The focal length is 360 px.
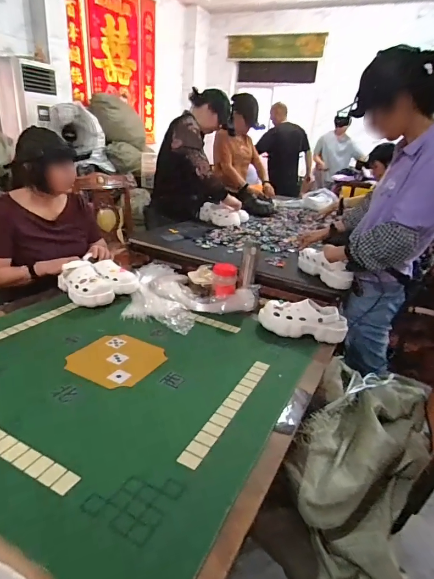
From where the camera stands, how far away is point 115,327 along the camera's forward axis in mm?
1116

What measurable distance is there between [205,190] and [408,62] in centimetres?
128.5

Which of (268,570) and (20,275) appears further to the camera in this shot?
(20,275)

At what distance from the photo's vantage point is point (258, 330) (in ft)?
3.891

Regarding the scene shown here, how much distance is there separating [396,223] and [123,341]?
90.6cm

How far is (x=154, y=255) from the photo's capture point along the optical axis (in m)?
1.678

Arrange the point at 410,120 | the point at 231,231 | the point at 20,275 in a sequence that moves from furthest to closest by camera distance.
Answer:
the point at 231,231 > the point at 20,275 > the point at 410,120

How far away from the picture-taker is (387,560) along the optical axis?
2.535 ft

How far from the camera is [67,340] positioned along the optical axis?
1016mm

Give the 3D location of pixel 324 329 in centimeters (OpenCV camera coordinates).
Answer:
(34.7, 13.1, 115.7)

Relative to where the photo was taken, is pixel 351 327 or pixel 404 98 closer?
pixel 404 98

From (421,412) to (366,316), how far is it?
0.373m

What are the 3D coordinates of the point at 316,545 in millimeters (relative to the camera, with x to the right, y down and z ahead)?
(221, 572, 799)

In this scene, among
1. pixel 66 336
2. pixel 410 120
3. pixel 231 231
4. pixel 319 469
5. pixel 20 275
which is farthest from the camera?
pixel 231 231

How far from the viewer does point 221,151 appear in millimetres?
2770

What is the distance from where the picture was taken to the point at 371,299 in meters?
1.309

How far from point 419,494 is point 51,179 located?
1594 millimetres

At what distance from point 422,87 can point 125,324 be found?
3.845 feet

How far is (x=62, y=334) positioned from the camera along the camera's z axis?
1.043 meters

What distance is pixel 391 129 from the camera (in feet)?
3.853

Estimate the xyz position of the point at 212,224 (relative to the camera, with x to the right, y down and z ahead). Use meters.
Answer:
(-0.030, -0.412, 2.284)

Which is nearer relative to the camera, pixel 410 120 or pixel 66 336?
pixel 66 336

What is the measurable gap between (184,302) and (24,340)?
527mm
